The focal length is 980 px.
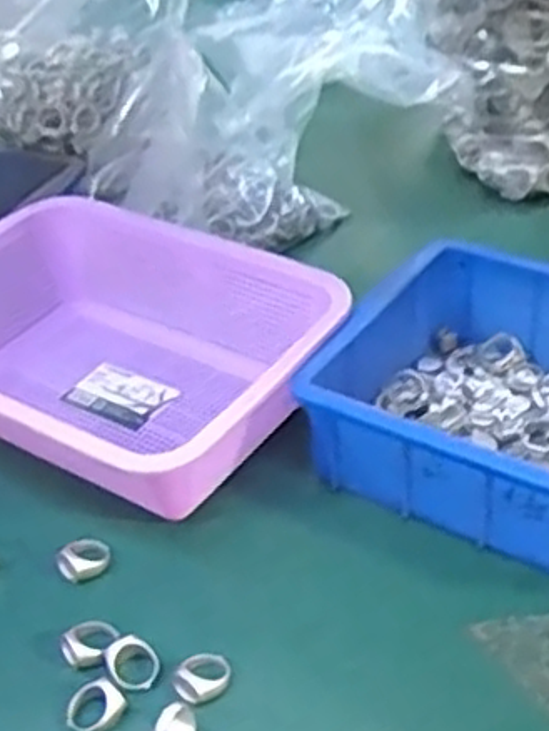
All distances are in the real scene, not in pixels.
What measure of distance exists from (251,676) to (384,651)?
0.07 meters

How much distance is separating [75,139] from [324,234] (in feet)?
0.66

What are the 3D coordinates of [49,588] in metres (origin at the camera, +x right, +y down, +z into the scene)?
(-0.122, 0.121, 0.522)

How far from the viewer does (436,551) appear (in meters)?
0.52

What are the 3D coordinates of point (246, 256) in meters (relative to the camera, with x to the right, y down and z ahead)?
(-0.018, -0.068, 0.659)

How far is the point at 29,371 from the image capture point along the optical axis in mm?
696

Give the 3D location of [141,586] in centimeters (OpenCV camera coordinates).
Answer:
(-7.3, 12.1, 52.6)

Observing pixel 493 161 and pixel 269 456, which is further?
pixel 493 161

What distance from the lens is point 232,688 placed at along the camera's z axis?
461 mm

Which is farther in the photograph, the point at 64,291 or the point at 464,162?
the point at 464,162

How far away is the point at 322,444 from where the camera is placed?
543mm

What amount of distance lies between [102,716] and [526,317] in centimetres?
35.3

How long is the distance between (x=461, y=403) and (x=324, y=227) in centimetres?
25.1

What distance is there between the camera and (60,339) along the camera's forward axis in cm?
71.2

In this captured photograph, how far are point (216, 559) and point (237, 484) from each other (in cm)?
5.9

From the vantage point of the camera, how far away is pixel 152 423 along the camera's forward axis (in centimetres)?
62.1

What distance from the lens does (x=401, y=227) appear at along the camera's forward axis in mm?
804

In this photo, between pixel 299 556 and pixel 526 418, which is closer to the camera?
pixel 299 556

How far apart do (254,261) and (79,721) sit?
32.5cm

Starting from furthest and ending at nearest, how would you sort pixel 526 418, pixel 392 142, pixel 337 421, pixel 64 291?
pixel 392 142
pixel 64 291
pixel 526 418
pixel 337 421

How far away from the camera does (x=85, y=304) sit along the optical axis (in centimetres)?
71.0

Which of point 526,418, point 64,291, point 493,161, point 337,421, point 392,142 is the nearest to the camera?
point 337,421

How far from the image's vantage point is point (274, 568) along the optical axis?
51.9cm
